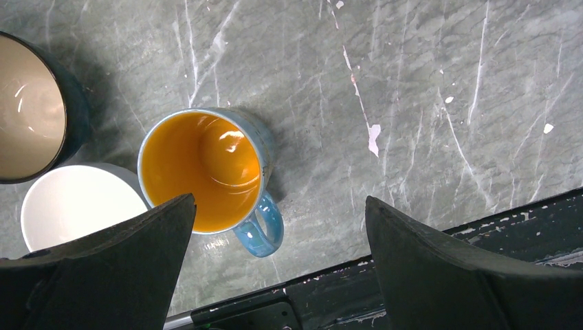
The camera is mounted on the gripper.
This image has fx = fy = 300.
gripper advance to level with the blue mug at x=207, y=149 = 120 mm.
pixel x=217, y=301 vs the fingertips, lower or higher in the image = Lower.
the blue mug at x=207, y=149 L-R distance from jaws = Left: 79 mm.
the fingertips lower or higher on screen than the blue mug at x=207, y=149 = Lower.
